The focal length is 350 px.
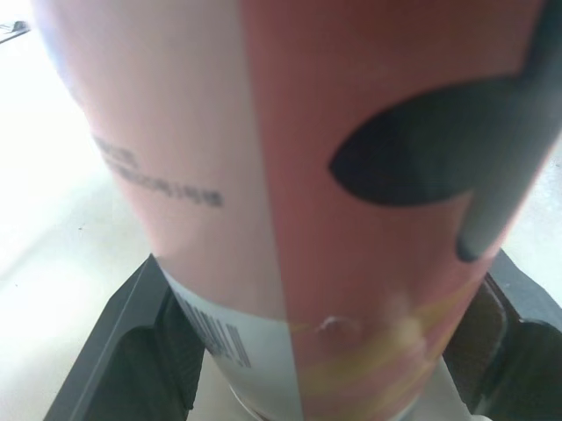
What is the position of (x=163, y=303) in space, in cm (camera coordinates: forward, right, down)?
(6.1, -2.1, 1.6)

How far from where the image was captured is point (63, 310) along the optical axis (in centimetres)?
10.6

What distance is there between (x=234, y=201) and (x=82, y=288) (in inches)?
3.68

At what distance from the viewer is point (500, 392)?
61 mm

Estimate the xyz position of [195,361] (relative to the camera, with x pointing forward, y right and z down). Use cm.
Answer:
(6.9, -1.7, 3.0)

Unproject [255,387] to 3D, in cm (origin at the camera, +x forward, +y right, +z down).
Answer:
(6.2, -0.5, 3.2)

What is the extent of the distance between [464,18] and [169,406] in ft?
0.248

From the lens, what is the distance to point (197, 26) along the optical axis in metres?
0.034

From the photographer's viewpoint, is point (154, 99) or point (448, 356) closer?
point (154, 99)

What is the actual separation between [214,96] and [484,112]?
32mm

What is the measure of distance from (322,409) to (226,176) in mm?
45

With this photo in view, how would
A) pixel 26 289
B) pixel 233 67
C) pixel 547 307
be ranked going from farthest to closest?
1. pixel 26 289
2. pixel 547 307
3. pixel 233 67

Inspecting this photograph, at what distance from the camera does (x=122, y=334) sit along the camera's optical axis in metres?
0.057

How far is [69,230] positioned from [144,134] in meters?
0.114

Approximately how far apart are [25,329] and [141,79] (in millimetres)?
101

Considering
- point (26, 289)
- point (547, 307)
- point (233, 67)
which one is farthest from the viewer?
point (26, 289)

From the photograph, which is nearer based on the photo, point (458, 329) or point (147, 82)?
point (147, 82)

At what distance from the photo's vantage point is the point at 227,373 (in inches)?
2.63

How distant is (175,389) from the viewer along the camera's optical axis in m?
0.065

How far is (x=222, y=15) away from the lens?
0.033 m

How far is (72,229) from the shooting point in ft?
0.443

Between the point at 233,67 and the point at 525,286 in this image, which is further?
the point at 525,286

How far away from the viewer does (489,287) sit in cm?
6.1
